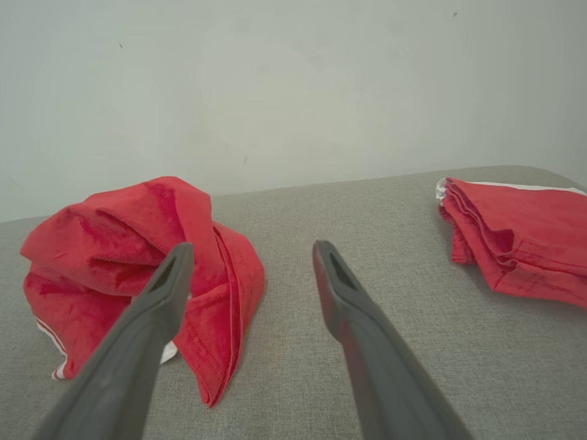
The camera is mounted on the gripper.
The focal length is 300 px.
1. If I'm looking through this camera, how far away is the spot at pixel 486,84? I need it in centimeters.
about 56.3 centimeters
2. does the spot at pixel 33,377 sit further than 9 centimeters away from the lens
yes
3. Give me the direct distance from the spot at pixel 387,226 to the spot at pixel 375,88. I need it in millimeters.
about 335 millimeters
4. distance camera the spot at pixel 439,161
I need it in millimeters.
about 628 millimeters
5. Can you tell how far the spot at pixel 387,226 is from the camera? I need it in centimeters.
about 34.3 centimeters
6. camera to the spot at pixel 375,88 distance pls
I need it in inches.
about 22.3 inches
